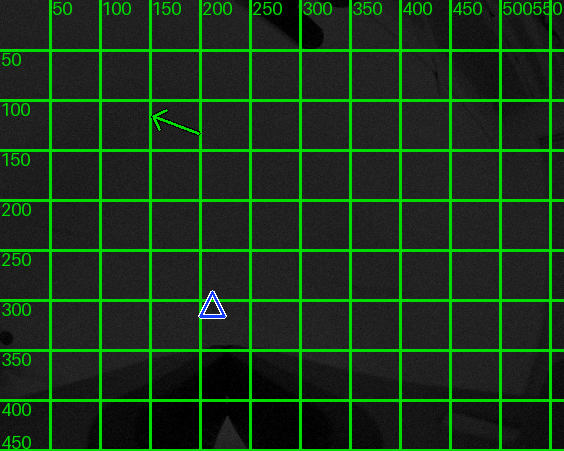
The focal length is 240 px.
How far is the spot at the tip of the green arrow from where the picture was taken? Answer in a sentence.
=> Relative to the camera, the spot at the tip of the green arrow sits at a depth of 15.8 inches.
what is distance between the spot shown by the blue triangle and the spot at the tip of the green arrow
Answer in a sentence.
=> In the real scene, the spot shown by the blue triangle and the spot at the tip of the green arrow are separated by 15.7 inches, point to point.
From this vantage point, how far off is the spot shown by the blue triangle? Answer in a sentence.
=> Relative to the camera, the spot shown by the blue triangle sits at a depth of 18.1 inches.
